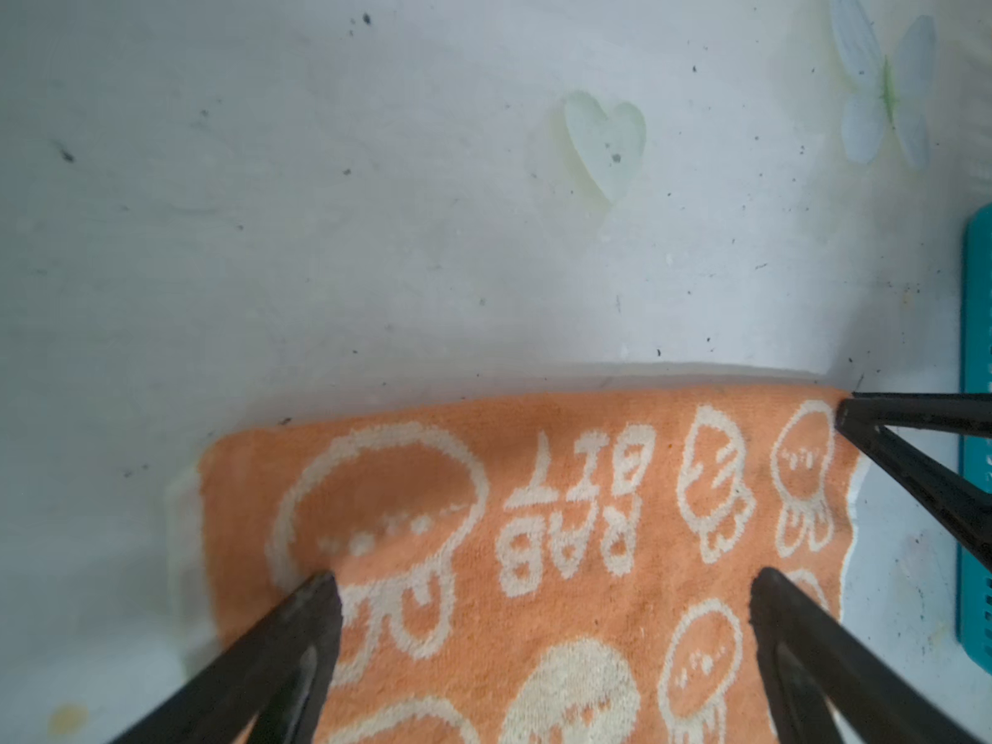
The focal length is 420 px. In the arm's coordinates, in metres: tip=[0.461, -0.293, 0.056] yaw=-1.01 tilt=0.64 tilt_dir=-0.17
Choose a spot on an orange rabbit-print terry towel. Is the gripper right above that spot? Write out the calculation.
Orange rabbit-print terry towel: at (544, 540)
Going straight down, the gripper lands at: (491, 538)
Offset right in the picture ~ 0.018 m
Offset up in the picture ~ -0.004 m
Picture right, in the arm's axes = (cos(yaw), sin(yaw)) = (cos(-1.01), sin(-1.01)) = (0.532, -0.847)
Picture up, in the arm's axes = (-sin(yaw), cos(yaw)) = (0.847, 0.532)
Move = offset right * picture right + offset up * picture up = 0.018 * (0.532, -0.847) + (-0.004) * (0.847, 0.532) = (0.006, -0.017) m
New position = tip + move = (0.461, -0.293) + (0.006, -0.017) = (0.467, -0.310) m
Length of the move = sqrt(0.006**2 + (-0.017)**2) = 0.018 m
Lined up (within 0.02 m)? 0.018 < 0.02, so yes
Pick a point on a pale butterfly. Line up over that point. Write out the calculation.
Pale butterfly: at (887, 99)
Going straight down, the gripper lands at: (491, 538)
Offset right in the picture ~ 0.219 m
Offset up in the picture ~ 0.176 m
Picture right, in the arm's axes = (cos(yaw), sin(yaw)) = (cos(-1.01), sin(-1.01)) = (0.532, -0.847)
Picture up, in the arm's axes = (-sin(yaw), cos(yaw)) = (0.847, 0.532)
Move = offset right * picture right + offset up * picture up = 0.219 * (0.532, -0.847) + 0.176 * (0.847, 0.532) = (0.266, -0.092) m
New position = tip + move = (0.461, -0.293) + (0.266, -0.092) = (0.727, -0.385) m
Length of the move = sqrt(0.266**2 + (-0.092)**2) = 0.281 m
Lined up before the move (within 0.02 m)? 0.281 >= 0.02, so no
